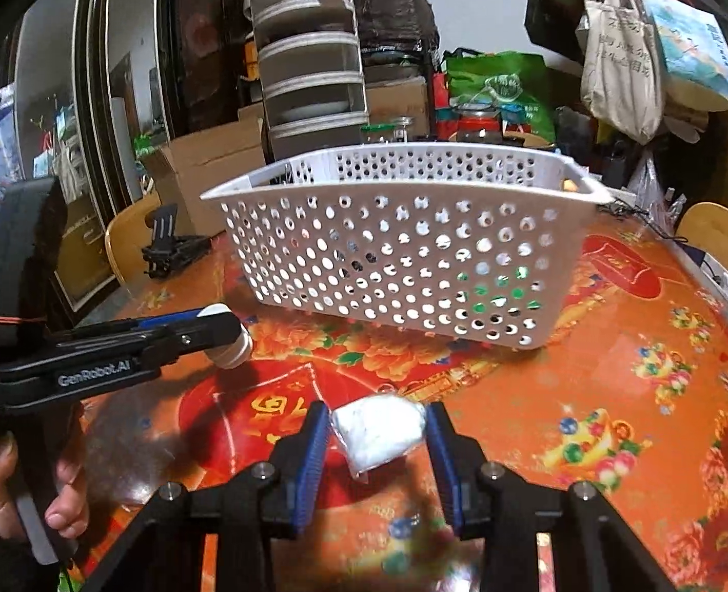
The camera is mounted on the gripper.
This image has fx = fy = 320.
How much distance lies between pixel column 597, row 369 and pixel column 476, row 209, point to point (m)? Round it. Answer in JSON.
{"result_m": 0.16}

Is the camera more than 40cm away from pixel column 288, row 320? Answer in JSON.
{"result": false}

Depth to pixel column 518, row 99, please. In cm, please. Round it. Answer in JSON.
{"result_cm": 84}

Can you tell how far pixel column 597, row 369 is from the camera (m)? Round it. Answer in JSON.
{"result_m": 0.18}

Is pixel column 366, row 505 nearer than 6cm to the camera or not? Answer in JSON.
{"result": false}

